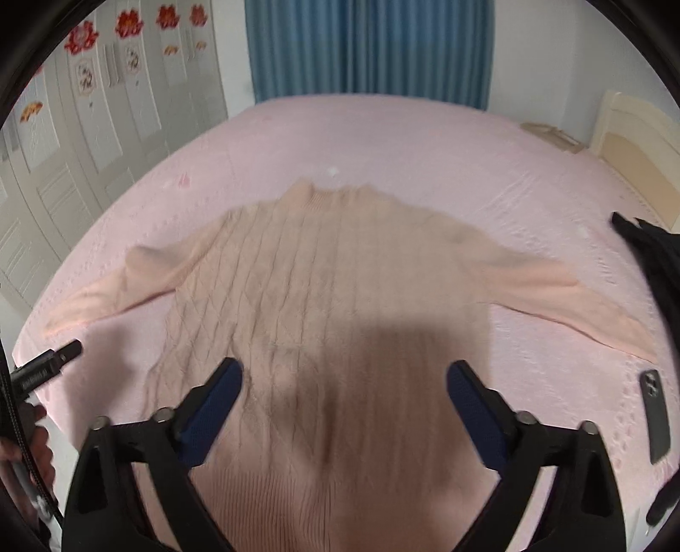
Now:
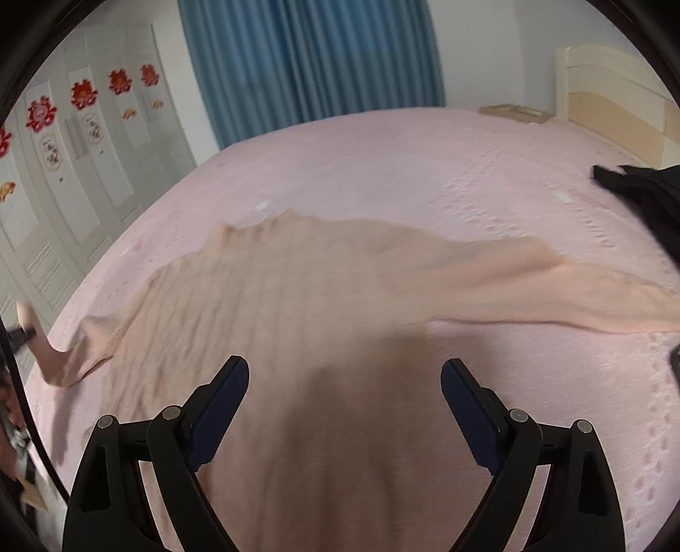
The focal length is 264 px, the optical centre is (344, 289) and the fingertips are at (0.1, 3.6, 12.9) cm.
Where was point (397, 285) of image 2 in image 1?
[468, 271]
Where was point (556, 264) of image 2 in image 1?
[572, 284]
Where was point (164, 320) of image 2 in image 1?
[248, 261]
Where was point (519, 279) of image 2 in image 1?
[546, 288]
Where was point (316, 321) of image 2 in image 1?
[411, 286]
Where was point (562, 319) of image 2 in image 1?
[570, 323]
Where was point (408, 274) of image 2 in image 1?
[474, 265]
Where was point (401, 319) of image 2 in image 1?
[475, 298]
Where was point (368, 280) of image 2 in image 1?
[448, 262]
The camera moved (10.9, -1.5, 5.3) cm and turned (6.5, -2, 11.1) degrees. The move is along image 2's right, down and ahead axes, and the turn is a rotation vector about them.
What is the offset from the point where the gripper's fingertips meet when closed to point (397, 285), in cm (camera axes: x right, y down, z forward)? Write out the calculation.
Match in image 1: (468, 271)
Lens distortion: too large to triangulate
Depth by eye: about 25.1 cm
Right of the camera = (x - centre x) * depth / focal length = (397 - 344) * 25.1 / 264 = 5.0 cm
Down from the camera = (y - centre y) * depth / focal length = (285 - 289) * 25.1 / 264 = -0.4 cm
From the fingertips = (right, down, depth) - fingertips = (5.0, -0.4, 25.1) - (0.1, 3.6, 12.9) = (4.9, -4.0, 12.2) cm
Would closing now pinch that exact spot? no
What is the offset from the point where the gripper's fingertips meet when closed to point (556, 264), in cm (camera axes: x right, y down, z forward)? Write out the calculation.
Match in image 1: (572, 284)
Lens distortion: too large to triangulate
Depth by eye: about 21.6 cm
Right of the camera: about 23.0 cm
Down from the camera: about -2.7 cm
From the fingertips = (right, down, depth) - fingertips = (23.0, -2.7, 21.6) - (0.1, 3.6, 12.9) = (22.9, -6.3, 8.7) cm
Would closing now pinch that exact spot? no
